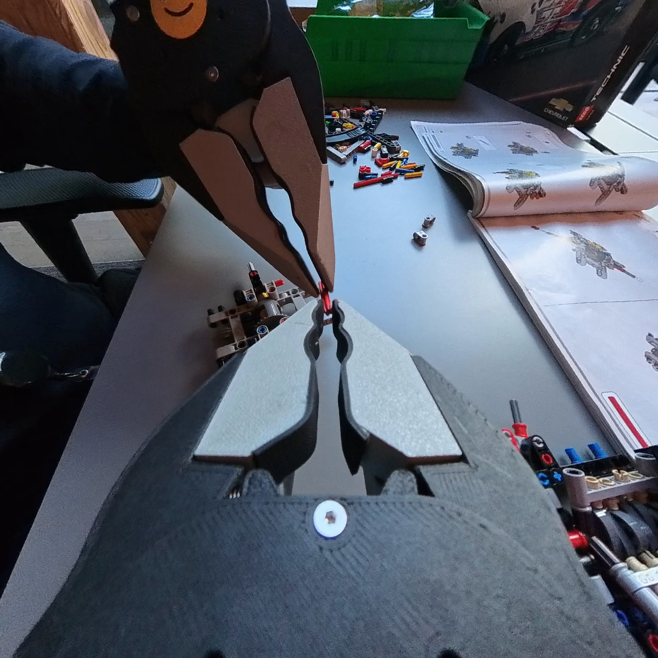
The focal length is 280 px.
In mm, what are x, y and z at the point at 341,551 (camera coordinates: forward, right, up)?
(46, 2, -37)

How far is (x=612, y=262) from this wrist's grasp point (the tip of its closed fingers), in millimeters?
284

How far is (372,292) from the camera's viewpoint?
23.8 cm

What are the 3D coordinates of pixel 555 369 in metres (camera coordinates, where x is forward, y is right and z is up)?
(0.197, 0.162, -0.029)

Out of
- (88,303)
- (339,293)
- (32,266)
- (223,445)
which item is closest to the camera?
(223,445)

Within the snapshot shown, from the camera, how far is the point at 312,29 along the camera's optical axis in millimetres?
439

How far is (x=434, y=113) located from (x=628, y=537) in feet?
1.916

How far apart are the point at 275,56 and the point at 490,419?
22.8cm

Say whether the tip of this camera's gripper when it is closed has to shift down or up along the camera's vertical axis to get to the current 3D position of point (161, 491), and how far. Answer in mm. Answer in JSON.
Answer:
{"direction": "down", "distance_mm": 48}

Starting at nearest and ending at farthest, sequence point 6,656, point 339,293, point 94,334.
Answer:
point 6,656 → point 339,293 → point 94,334

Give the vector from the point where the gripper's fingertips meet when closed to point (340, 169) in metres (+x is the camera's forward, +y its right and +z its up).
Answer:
(0.212, 0.016, 0.197)

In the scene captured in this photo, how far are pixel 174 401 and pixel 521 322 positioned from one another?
0.264 m

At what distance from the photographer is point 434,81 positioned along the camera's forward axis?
1.604 feet

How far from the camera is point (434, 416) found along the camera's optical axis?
0.074 metres

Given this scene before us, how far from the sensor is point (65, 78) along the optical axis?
0.212m

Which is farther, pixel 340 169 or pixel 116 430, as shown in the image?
pixel 340 169

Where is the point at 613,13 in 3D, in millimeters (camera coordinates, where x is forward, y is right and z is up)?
(359, 370, 410)

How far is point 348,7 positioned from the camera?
0.543 m

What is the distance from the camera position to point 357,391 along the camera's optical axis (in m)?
0.082

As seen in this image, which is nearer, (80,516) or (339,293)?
(80,516)

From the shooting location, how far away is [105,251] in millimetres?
1326

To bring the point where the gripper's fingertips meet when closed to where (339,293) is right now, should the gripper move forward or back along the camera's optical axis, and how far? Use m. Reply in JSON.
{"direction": "forward", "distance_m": 0.085}

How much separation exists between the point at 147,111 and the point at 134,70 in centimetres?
1.5

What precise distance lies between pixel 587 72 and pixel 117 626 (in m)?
0.677

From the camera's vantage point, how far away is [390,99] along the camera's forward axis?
0.516 meters

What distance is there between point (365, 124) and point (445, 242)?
0.248 metres

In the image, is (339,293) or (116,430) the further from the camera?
(339,293)
